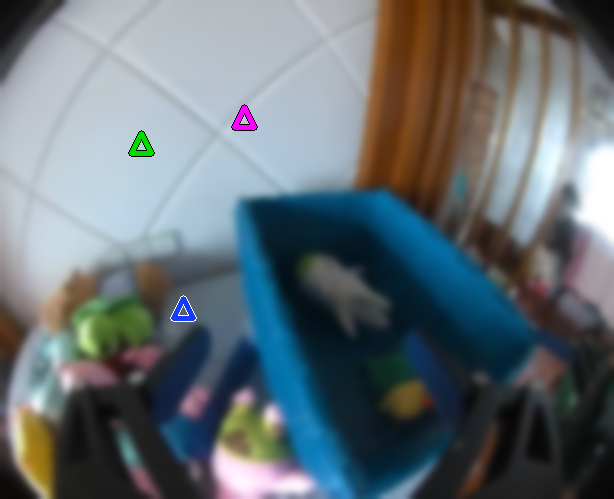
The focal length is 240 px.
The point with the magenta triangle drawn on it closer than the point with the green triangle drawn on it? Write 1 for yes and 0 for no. 0
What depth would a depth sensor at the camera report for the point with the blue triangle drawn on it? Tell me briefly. I'd say 0.605 m.
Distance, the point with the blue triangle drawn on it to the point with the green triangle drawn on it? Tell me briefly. The distance is about 0.468 m.
